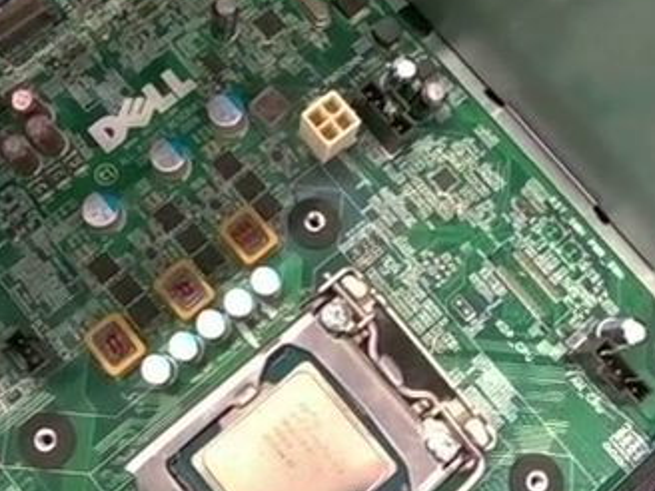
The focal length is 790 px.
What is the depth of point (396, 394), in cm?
17.2
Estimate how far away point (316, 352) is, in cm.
17.3
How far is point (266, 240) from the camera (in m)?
0.173
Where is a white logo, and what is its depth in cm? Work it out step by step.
Pixel: (136, 110)
Edges: (96, 142), (181, 79)
Span in pixels = sqrt((181 - 96)^2 + (142 - 79)^2) = 106 px
Actual span ≈ 2.5 cm
Depth = focal length * actual span / span in pixels = 790 * 2.5 / 106 = 18.6 cm
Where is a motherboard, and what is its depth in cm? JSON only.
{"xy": [190, 266], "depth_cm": 17.1}
